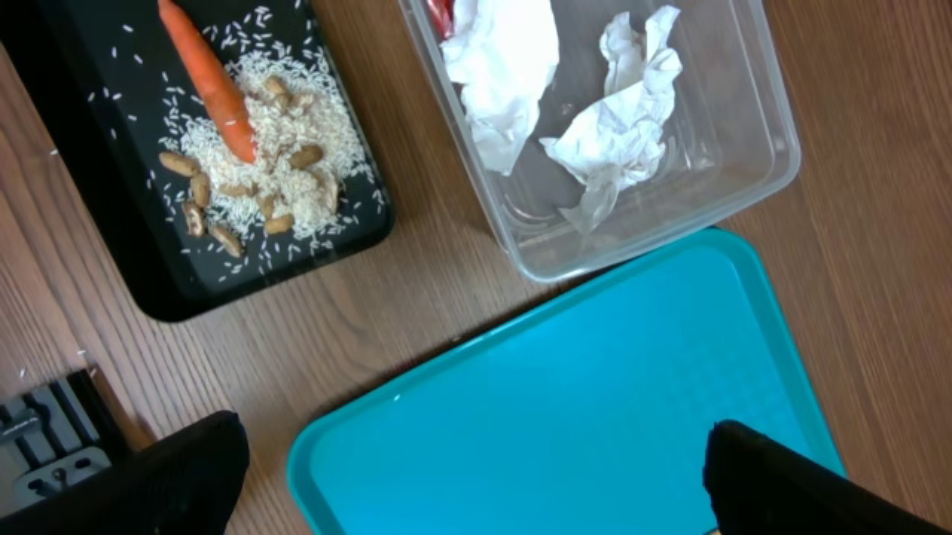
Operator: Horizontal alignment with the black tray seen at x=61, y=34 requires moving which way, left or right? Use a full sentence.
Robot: Compared with the jaws, the black tray seen at x=61, y=34 is off to the left.
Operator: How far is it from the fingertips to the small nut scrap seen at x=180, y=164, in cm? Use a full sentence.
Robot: The small nut scrap seen at x=180, y=164 is located 34.3 centimetres from the end effector's fingertips.
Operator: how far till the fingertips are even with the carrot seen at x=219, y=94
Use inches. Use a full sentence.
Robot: The remaining forward travel before the fingers are even with the carrot seen at x=219, y=94 is 10.5 inches.
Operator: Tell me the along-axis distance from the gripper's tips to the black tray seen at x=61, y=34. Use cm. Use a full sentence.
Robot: Ignoring sideways offset, the black tray seen at x=61, y=34 is ahead of the fingertips along the tool axis by 29.4 centimetres.
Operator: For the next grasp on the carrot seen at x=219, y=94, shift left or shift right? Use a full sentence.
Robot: From the hand's current position, the carrot seen at x=219, y=94 is to the left.
